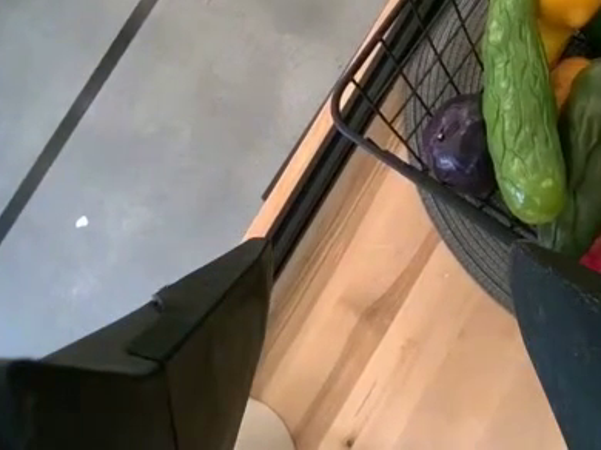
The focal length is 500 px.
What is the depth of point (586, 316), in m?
0.078
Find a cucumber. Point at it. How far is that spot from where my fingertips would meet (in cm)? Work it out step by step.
Where the fingertips would meet: pixel (400, 264), depth ≈ 11.0 cm
Cucumber: pixel (517, 100), depth ≈ 28.2 cm
Ahead = object depth - fingertip depth = 28.2 - 11.0 = 17.2 cm
Right of the fingertips ≈ 8.2 cm
Down from the fingertips ≈ -6.2 cm
Straight-line distance = sqrt(ahead^2 + right^2 + down^2) = sqrt(17.2^2 + 8.2^2 + (-6.2)^2) = 20.0 cm
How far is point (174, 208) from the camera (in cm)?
140.9
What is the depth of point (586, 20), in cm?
30.9
